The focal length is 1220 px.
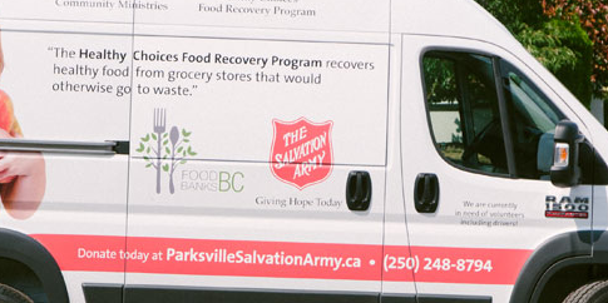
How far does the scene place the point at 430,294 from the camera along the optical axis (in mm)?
6499

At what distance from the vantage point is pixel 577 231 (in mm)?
6587

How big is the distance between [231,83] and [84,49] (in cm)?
79

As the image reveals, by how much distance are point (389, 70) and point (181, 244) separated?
1438 mm

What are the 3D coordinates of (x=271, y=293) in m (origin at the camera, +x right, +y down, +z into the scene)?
(-0.17, 0.75, 6.42)

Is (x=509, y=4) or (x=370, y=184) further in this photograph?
(x=509, y=4)

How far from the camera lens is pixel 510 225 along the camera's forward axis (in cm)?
654

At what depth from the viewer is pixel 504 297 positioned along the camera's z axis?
654 centimetres

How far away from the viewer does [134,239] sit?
6.37 meters

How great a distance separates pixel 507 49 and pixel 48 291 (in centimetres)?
278

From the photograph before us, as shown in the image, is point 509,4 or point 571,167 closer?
point 571,167

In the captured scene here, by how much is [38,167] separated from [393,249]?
1.91 metres

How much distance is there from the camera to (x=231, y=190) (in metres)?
6.40

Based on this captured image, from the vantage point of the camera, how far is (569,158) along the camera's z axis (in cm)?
645

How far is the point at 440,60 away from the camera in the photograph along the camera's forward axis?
6.68 meters

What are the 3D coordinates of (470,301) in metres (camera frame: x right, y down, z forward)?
(0.89, 0.80, 6.52)

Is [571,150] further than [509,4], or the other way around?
[509,4]

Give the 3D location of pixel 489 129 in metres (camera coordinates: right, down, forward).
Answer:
(1.01, -0.12, 6.69)

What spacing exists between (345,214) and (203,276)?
2.66 feet

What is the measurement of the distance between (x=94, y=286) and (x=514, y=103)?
8.10 ft

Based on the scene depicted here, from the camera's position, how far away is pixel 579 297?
21.7ft
